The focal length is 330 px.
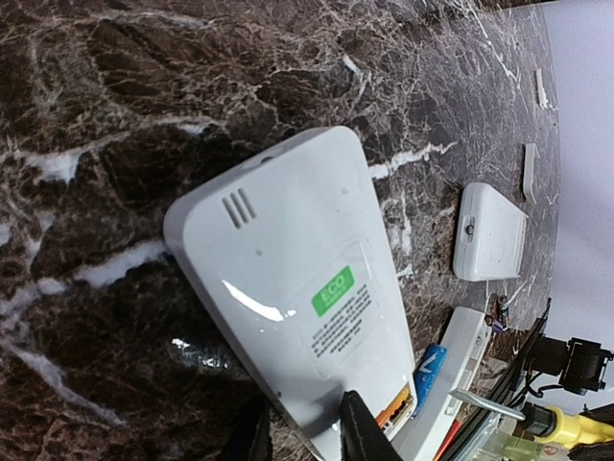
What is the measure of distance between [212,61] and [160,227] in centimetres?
4.3

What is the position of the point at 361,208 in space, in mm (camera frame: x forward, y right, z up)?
(86, 17, 6)

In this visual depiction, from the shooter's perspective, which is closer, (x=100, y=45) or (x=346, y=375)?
(x=100, y=45)

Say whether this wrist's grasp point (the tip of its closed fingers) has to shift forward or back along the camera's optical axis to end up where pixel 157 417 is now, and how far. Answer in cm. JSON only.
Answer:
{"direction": "back", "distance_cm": 1.9}

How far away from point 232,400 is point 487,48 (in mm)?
271

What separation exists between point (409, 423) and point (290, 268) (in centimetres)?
13.8

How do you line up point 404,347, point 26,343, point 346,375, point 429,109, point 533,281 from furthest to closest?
point 533,281 > point 429,109 > point 404,347 > point 346,375 > point 26,343

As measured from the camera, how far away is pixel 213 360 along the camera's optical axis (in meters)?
0.083

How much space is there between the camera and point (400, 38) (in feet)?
0.398

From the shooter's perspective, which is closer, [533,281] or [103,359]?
[103,359]

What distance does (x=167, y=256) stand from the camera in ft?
0.239

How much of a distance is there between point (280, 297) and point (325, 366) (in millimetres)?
29

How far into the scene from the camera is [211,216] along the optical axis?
2.41 inches

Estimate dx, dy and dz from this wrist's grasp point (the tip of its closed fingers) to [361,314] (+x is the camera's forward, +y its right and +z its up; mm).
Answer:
(0, 16, 30)

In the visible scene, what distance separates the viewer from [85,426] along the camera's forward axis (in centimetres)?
6.1

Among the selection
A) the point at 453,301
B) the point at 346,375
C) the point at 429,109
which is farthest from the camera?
the point at 453,301

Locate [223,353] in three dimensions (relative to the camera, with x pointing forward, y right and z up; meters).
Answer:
(0.085, -0.021, -0.034)

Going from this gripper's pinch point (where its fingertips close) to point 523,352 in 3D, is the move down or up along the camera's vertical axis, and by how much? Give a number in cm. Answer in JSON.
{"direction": "down", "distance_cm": 13.0}

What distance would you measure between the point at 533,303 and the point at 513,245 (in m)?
0.304

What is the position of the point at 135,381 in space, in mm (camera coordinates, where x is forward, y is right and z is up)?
(70, -41, -37)

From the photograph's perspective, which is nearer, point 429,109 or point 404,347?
point 404,347

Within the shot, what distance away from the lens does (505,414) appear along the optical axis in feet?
0.359

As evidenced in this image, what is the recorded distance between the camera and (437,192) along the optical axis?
0.150m

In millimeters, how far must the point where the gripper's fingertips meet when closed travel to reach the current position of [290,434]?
24

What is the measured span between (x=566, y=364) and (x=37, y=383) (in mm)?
610

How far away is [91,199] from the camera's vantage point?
60mm

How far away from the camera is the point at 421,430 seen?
14.5 centimetres
